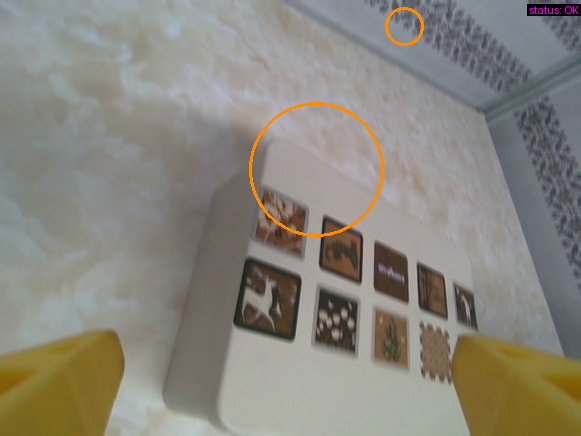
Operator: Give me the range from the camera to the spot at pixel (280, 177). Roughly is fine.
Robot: 232 mm
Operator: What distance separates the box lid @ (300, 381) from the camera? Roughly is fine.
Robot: 194 mm
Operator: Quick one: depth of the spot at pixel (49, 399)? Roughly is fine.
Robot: 67 mm
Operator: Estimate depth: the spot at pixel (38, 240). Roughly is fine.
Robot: 214 mm
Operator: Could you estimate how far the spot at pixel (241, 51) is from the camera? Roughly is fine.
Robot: 376 mm
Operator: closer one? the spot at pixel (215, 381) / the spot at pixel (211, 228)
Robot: the spot at pixel (215, 381)
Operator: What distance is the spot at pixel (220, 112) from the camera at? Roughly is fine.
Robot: 331 mm
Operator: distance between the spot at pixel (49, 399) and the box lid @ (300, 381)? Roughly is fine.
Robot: 148 mm
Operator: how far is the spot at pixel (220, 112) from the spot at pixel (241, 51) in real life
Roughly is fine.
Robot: 91 mm
